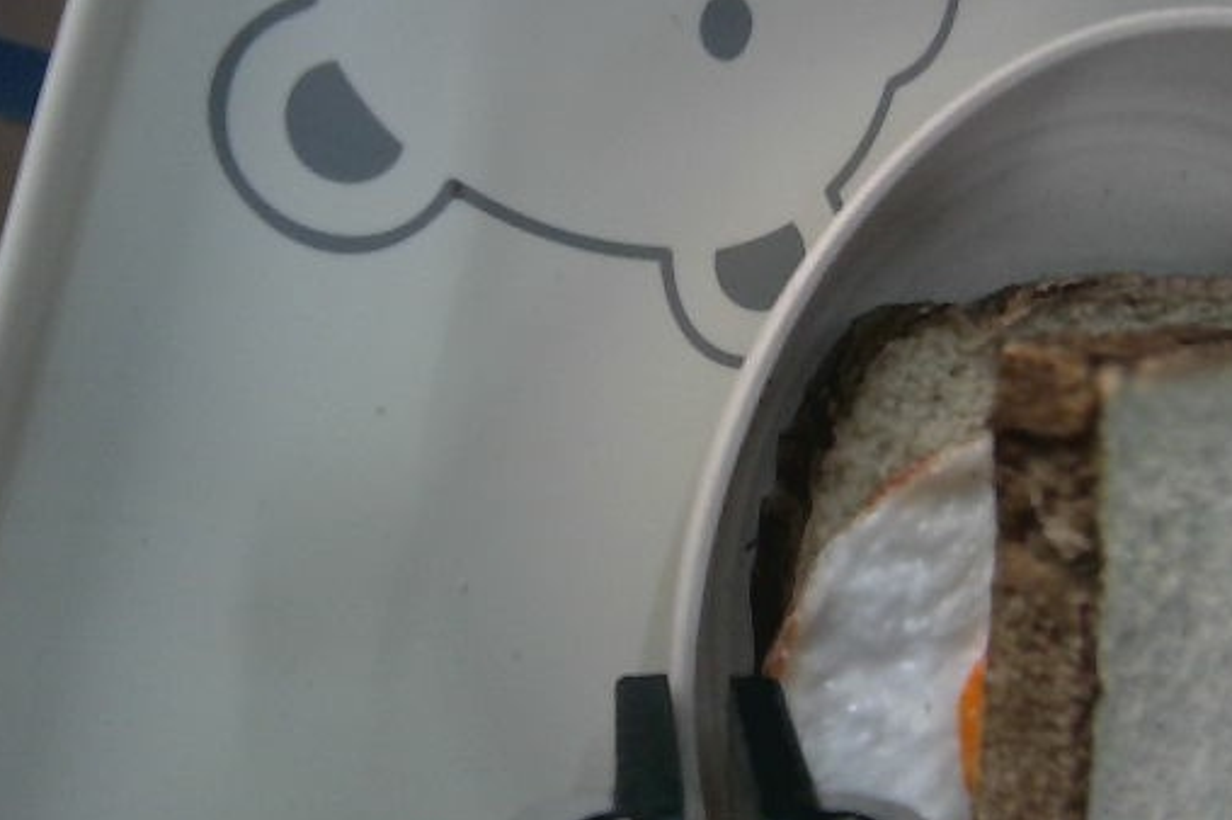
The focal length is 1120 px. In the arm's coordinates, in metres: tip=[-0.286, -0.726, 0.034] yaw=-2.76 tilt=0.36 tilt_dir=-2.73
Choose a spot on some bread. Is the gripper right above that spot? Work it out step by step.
Bread: at (1182, 653)
Where the gripper would land: (608, 663)
Gap right in the picture ≈ 0.066 m
Gap up in the picture ≈ 0.013 m
Picture right, in the arm's axes = (cos(yaw), sin(yaw)) = (cos(-2.76), sin(-2.76)) = (-0.928, -0.372)
Picture up, in the arm's axes = (-sin(yaw), cos(yaw)) = (0.372, -0.928)
Move = gap right × picture right + gap up × picture up = 0.066 × (-0.928, -0.372) + 0.013 × (0.372, -0.928) = (-0.056, -0.037) m
Target = tip + move = (-0.286, -0.726) + (-0.056, -0.037) = (-0.342, -0.763) m
Distance to move = √((-0.056)² + (-0.037)²) = 0.067 m
Lined up (within 0.02 m)? 0.067 ≥ 0.02, so no
